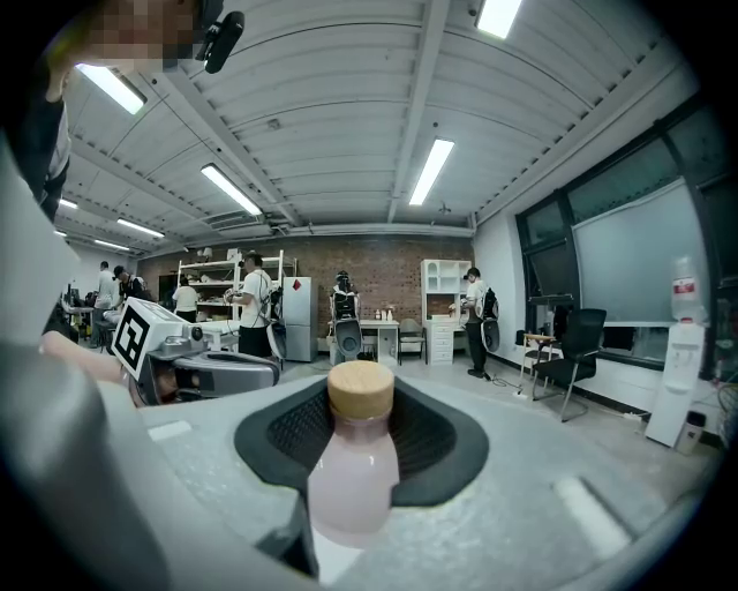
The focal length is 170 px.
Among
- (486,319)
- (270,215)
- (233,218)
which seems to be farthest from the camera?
(270,215)

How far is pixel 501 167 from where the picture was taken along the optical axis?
173.4cm

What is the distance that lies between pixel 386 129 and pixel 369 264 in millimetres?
2348

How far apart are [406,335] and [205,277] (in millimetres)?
4418

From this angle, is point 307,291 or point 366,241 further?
point 366,241

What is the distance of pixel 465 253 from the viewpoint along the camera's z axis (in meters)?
3.434

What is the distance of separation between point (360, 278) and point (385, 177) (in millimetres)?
1894

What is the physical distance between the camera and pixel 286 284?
9.470ft

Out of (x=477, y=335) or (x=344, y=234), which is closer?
(x=477, y=335)

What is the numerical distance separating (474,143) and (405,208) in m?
1.730

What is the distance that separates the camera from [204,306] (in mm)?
3121

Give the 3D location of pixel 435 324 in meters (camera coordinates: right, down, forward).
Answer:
(1.126, 0.542, 2.723)

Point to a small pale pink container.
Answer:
[352,468]

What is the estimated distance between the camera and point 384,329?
3136 millimetres

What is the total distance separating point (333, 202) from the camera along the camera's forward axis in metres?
2.907

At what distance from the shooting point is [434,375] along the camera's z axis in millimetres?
2272

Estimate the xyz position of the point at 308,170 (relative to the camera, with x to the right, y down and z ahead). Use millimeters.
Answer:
(-790, -1659, 2042)

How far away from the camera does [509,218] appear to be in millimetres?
2397
